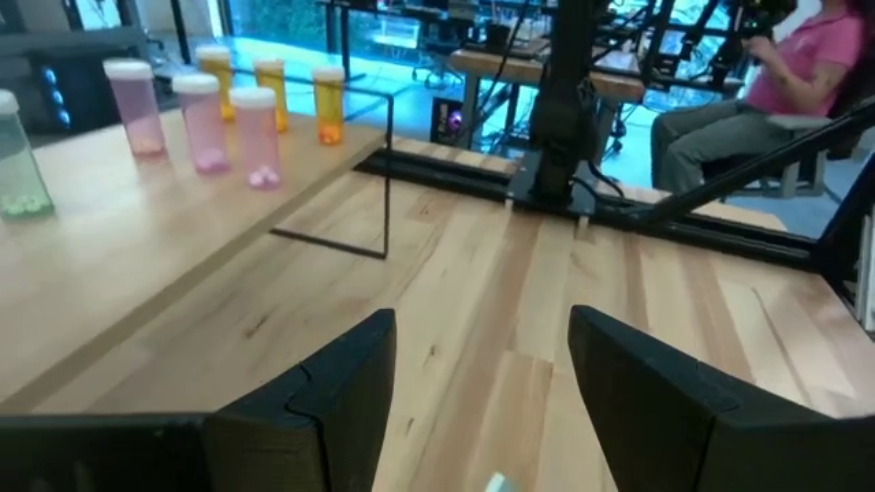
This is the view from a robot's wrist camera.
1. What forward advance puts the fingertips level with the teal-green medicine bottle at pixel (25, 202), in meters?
0.132 meters.
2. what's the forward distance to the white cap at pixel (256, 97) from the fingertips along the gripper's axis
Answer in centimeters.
18.4 centimeters.
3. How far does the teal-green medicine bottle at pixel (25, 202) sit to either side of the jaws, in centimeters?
23.4 centimeters to the left.
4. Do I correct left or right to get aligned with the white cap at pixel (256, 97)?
Left.
